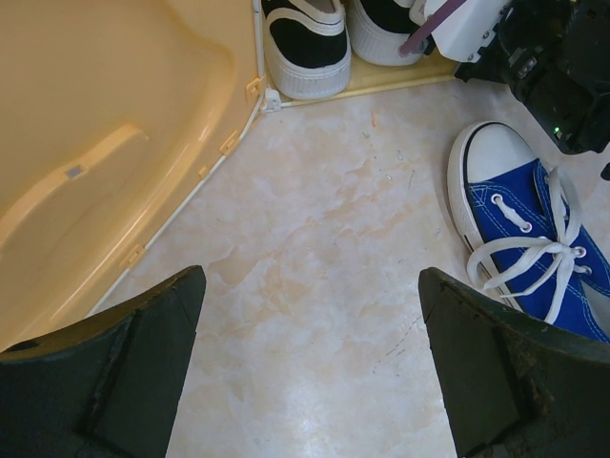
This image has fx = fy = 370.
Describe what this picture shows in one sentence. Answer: Two dark gripper fingers reach over a pale marbled floor, with a blue sneaker lying on the right, an open yellow cabinet panel on the left, and black and white shoes at the top.
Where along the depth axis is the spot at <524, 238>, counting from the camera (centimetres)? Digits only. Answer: 30.1
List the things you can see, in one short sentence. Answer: There is a blue sneaker with white laces, a pair of black and white shoes, a yellow cabinet, a marbled floor, dark gripper fingers and part of a black and white device.
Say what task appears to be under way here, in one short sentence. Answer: A gripper seems to be putting shoes into or taking them out of a yellow cabinet.
